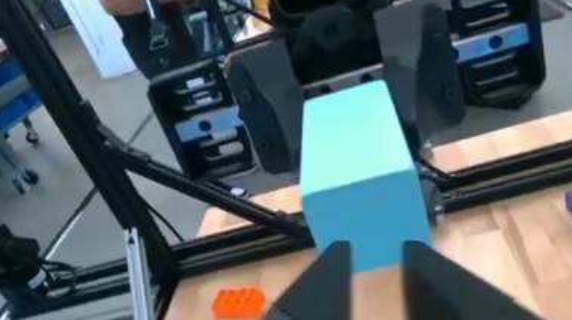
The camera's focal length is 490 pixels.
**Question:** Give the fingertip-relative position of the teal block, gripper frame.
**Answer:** left 4 millimetres, up 7 millimetres, forward 15 millimetres

